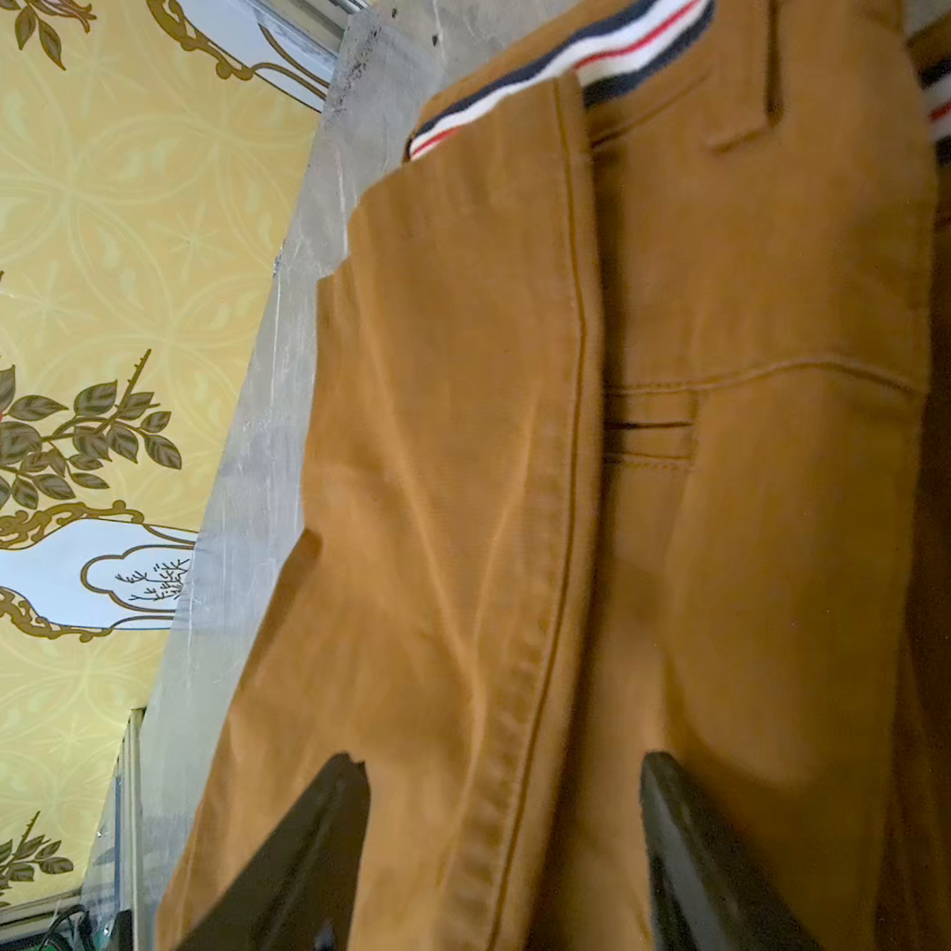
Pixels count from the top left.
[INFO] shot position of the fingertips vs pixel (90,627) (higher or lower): lower
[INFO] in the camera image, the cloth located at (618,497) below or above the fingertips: above
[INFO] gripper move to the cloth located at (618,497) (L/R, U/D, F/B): 30 mm right, then 29 mm up, then 46 mm forward
